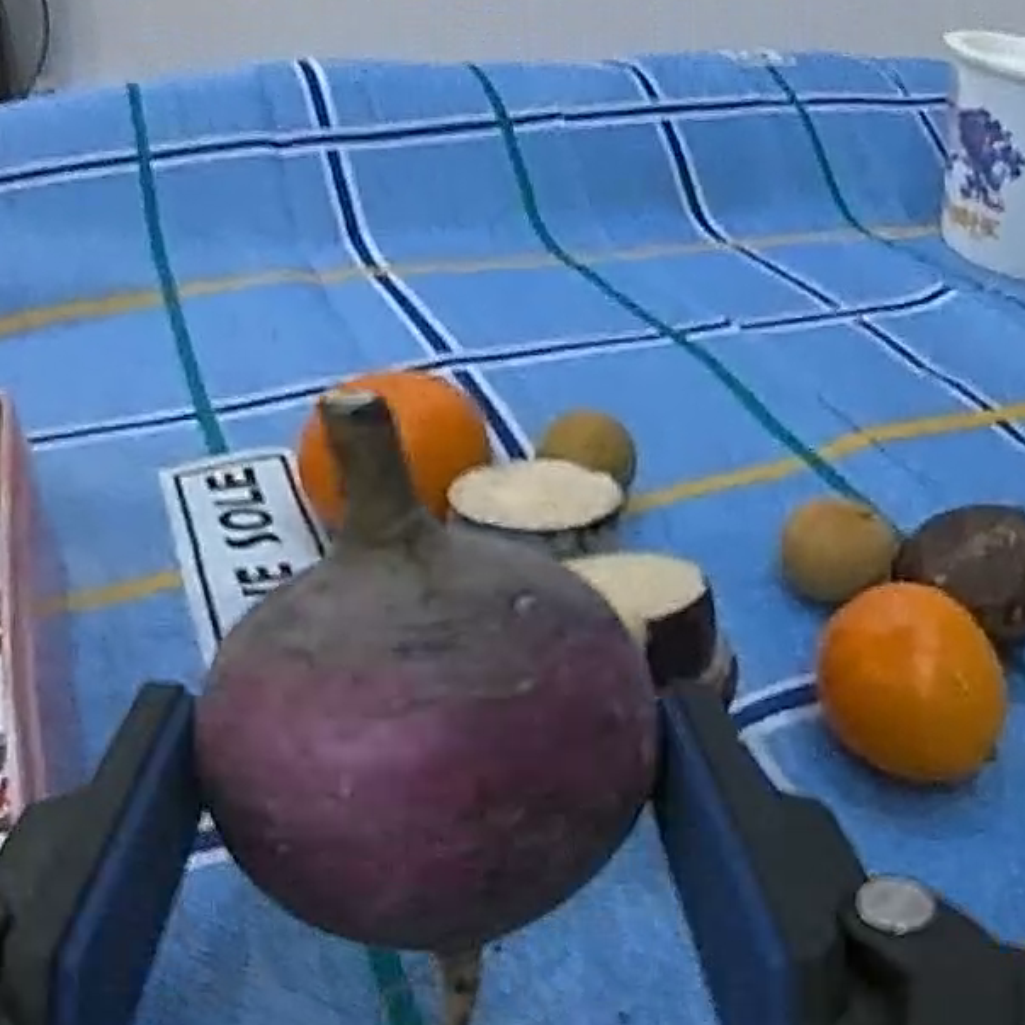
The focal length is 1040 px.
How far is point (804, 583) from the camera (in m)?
0.229
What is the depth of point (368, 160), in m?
0.428
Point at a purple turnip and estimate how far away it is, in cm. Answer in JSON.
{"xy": [432, 719], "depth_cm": 9.5}
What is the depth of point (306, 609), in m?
0.106
